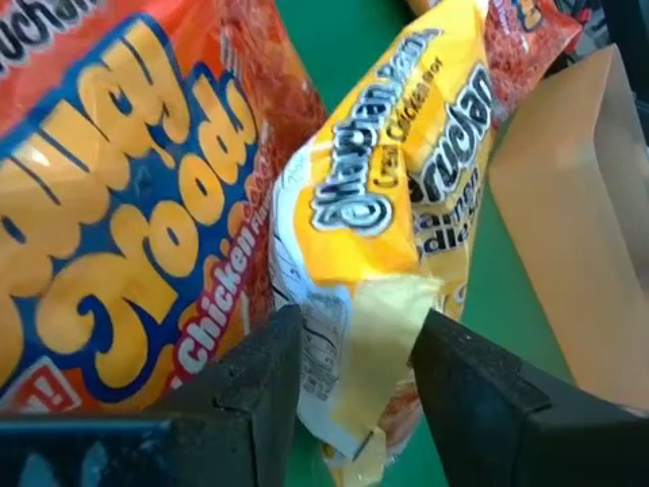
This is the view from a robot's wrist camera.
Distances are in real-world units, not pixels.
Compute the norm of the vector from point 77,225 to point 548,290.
About 326 millimeters apart.
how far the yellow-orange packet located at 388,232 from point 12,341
Somewhere around 71 millimeters.
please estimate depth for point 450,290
The camera is 125 millimeters from point 450,290.
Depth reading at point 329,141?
Roughly 114 millimeters from the viewpoint.
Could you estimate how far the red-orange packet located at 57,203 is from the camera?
Around 66 millimeters.
